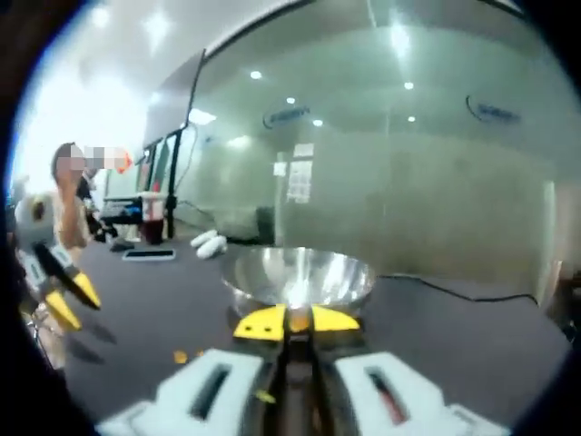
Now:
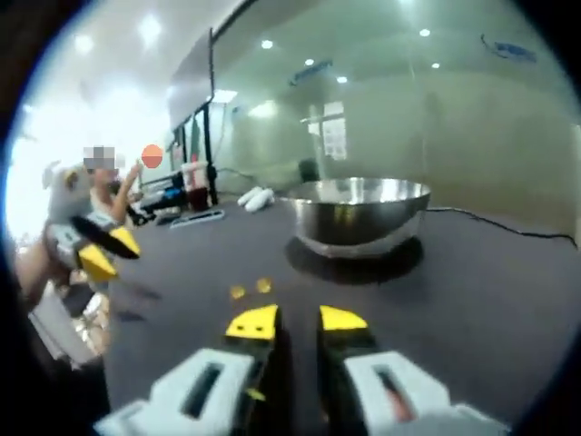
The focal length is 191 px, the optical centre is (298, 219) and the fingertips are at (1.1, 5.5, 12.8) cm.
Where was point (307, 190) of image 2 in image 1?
[254, 258]
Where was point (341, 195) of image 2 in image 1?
[286, 272]
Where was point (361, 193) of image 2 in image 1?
[307, 271]
